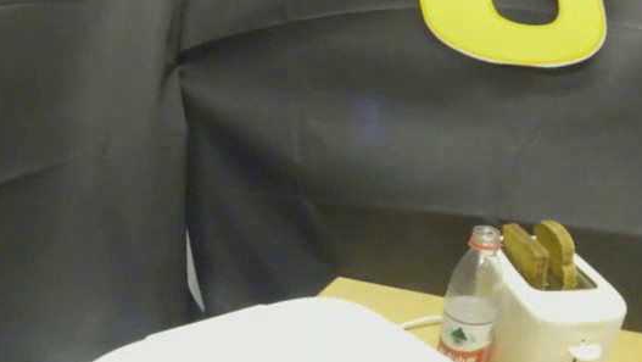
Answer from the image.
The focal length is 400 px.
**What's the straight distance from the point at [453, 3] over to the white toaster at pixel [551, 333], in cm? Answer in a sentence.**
Measured point to point, the point at [453, 3] and the white toaster at pixel [551, 333] are 55.5cm apart.

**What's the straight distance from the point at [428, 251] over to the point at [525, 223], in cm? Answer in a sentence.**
Measured point to point, the point at [428, 251] and the point at [525, 223] are 18.0cm apart.

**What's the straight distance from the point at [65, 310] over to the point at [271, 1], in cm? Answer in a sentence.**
Measured point to point, the point at [65, 310] and the point at [271, 1] are 78.6cm apart.

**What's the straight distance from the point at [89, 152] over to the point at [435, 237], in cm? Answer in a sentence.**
Measured point to point, the point at [89, 152] and the point at [435, 237] are 66.5cm apart.

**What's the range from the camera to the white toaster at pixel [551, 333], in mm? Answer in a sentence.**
Measured from the camera, the white toaster at pixel [551, 333] is 318mm away.

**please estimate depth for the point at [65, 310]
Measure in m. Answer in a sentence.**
Looking through the camera, the point at [65, 310] is about 0.590m away.

